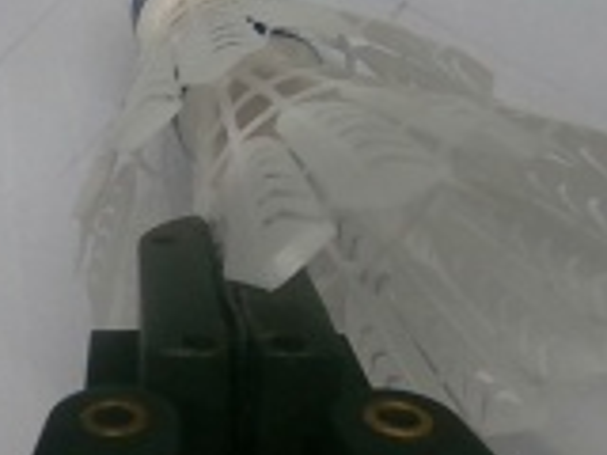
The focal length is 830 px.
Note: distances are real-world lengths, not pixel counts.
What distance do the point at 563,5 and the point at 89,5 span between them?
0.096 metres

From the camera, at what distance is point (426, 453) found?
71 millimetres

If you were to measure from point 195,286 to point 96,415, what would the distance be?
0.023 metres

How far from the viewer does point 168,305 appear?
0.286 feet

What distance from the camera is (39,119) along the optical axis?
164 millimetres

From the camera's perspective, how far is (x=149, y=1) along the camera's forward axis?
14.8 centimetres

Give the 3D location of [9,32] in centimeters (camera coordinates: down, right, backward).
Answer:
(-4.3, -6.4, -17.3)

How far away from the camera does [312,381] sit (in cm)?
7.9

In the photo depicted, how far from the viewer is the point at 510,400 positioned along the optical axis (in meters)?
0.126

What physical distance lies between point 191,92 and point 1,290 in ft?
0.183

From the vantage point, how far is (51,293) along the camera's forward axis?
5.86 inches

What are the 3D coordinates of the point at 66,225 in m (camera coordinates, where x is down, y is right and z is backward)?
(0.000, -0.046, -0.154)

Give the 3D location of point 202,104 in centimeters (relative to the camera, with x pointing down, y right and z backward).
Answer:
(-1.8, -1.5, -12.3)

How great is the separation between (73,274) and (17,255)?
12 mm

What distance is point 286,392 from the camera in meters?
0.079

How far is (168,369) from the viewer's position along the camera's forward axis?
0.078 m
